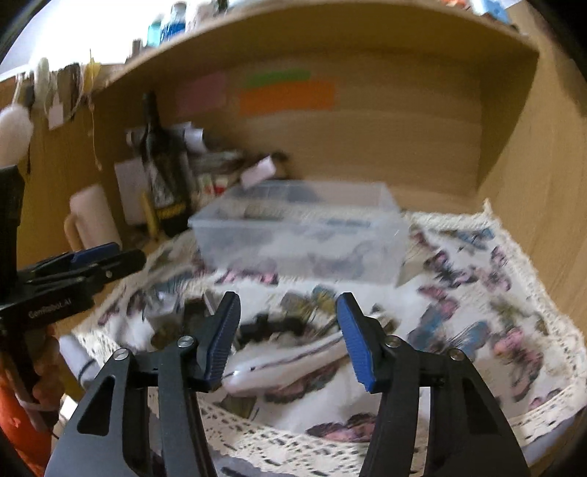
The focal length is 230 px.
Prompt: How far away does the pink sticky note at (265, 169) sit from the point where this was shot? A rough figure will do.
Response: The pink sticky note at (265, 169) sits about 408 mm away.

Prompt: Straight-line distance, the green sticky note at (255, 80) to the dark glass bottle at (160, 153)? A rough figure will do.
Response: My estimate is 243 mm.

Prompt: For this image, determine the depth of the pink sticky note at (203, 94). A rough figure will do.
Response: 416 mm.

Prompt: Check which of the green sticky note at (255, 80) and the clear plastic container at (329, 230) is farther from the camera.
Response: The more distant is the green sticky note.

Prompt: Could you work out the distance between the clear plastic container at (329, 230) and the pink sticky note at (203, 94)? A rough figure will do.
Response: roughly 452 mm

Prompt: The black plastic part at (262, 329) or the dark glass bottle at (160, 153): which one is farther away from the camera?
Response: It would be the dark glass bottle.

